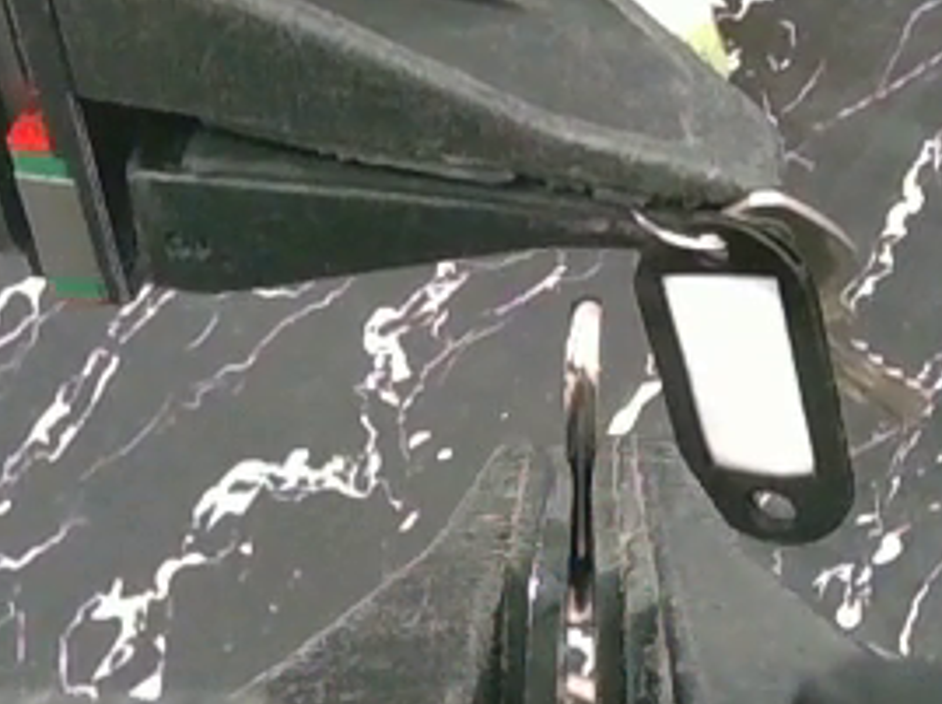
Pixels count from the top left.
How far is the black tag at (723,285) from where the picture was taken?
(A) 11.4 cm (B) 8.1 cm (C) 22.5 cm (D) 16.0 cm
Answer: (D)
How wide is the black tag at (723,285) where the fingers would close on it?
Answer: 2.0 cm
